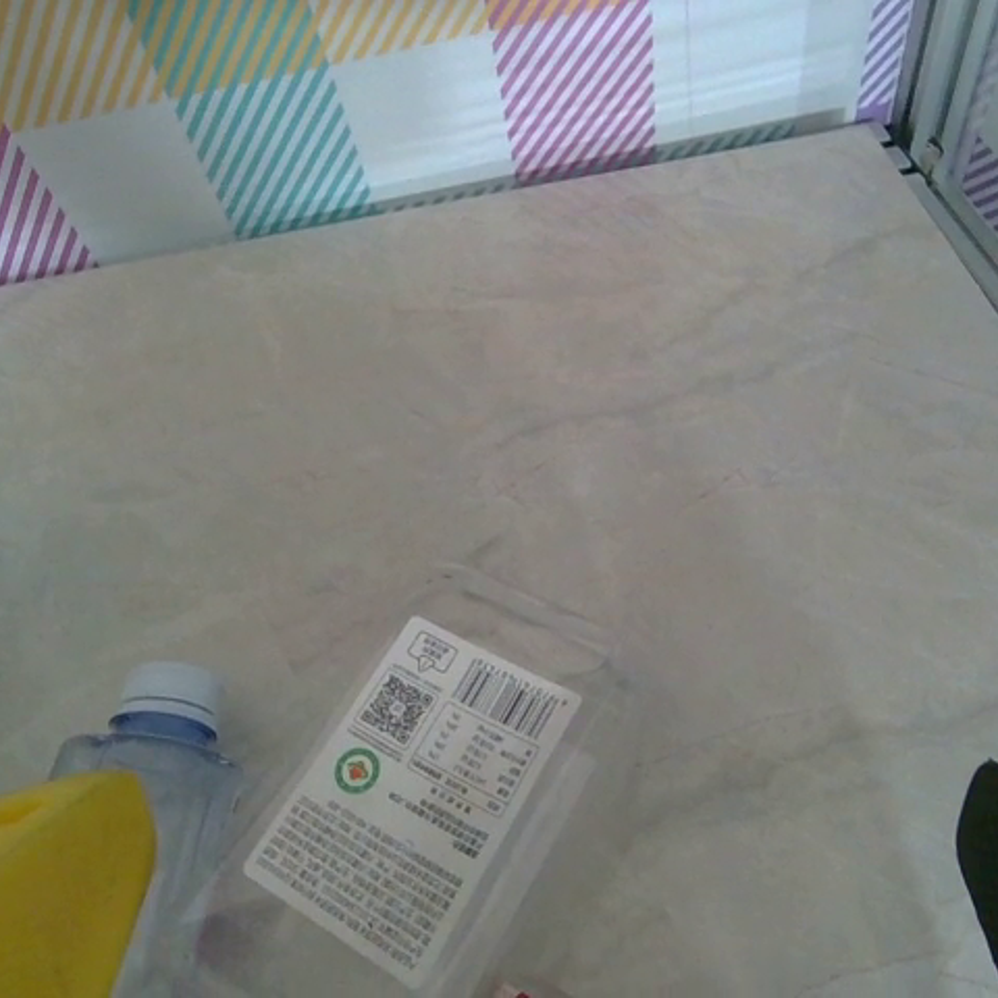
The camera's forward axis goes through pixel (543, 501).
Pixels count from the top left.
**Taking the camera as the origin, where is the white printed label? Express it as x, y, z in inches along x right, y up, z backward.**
(-1.7, -3.6, -8.5)

